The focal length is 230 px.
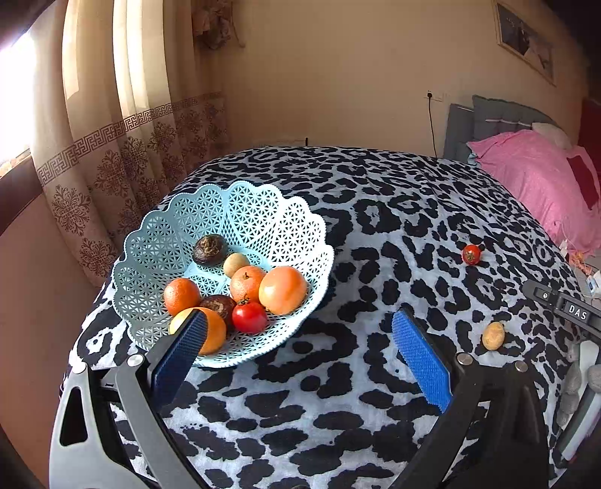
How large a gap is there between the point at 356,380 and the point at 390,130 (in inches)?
67.21

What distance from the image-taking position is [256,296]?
0.191 meters

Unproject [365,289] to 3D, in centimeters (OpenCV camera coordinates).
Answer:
(6.9, 4.4, 22.7)

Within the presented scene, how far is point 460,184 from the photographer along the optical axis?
39.9 cm

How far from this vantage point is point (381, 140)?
1.484m

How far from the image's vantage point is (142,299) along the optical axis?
0.185m

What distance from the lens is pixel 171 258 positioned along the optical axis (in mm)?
242

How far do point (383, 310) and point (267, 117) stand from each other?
1.599 m

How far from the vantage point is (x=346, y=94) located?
131.7cm

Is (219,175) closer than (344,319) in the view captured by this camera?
No

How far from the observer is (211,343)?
5.83 inches

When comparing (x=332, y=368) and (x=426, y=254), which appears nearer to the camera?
(x=332, y=368)

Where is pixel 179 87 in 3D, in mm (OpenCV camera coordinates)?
(-594, -793, 840)

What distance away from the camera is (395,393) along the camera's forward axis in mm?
146

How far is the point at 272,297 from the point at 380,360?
107 mm

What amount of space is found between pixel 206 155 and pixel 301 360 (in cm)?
135.3

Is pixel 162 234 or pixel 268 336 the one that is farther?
pixel 162 234

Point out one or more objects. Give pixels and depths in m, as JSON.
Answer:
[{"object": "red tomato", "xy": [249, 316], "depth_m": 0.175}, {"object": "leopard-print blanket", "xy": [375, 233], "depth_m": 0.289}]
